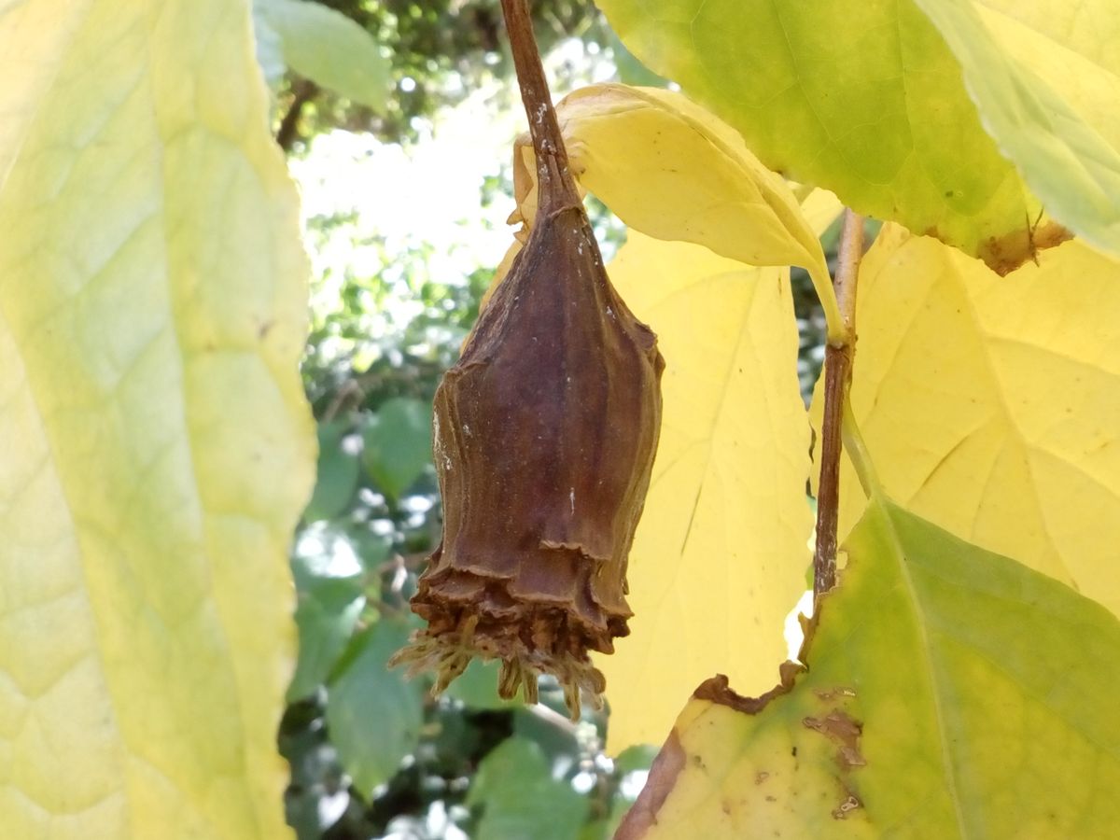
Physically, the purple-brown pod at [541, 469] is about 0.039 m in length.
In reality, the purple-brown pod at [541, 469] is 0.017 m wide.
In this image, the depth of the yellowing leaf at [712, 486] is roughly 0.189 m.
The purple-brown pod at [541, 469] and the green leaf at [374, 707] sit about 0.286 m from each other.
